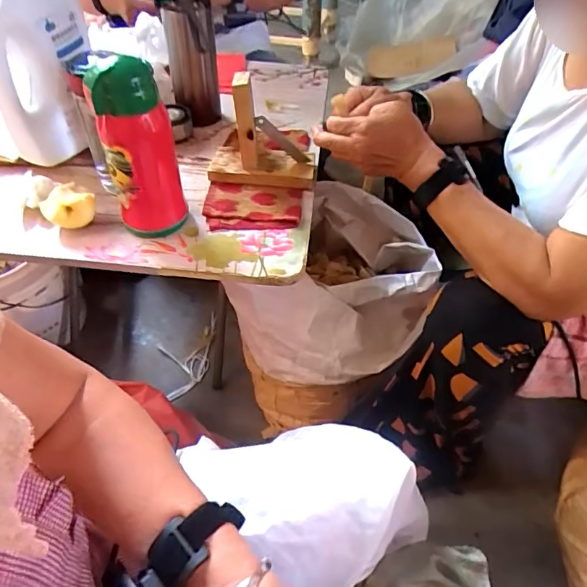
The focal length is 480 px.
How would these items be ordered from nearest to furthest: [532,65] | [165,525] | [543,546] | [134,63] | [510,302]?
1. [165,525]
2. [134,63]
3. [510,302]
4. [532,65]
5. [543,546]

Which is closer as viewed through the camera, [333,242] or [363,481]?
[363,481]

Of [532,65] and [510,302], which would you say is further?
[532,65]

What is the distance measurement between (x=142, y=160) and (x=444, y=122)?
47.6 cm

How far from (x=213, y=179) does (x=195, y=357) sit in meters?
0.495

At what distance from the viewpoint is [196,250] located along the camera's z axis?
0.598 metres

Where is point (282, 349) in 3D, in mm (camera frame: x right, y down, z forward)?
(-18, 91, 777)

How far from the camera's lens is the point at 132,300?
3.784 ft

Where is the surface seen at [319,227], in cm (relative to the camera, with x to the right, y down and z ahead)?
(4.9, -12.5, 91.0)

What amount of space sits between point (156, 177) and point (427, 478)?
67.4 centimetres

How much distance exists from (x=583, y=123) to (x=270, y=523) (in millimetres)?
558

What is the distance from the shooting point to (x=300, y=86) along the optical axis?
915 mm

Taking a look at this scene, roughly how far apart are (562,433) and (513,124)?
0.608 metres

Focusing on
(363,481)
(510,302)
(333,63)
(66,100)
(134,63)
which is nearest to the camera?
(363,481)

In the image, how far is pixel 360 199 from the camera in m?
0.862

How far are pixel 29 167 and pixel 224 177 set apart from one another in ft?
0.942

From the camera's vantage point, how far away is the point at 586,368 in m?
0.634

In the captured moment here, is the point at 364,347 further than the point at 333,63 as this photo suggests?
No

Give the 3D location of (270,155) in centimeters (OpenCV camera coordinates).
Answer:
(-3.5, -20.4, 70.5)

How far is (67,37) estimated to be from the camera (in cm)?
61.5

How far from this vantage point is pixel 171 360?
104.6 cm

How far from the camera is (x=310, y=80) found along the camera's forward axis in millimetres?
889

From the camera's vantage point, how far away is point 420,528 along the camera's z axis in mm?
545
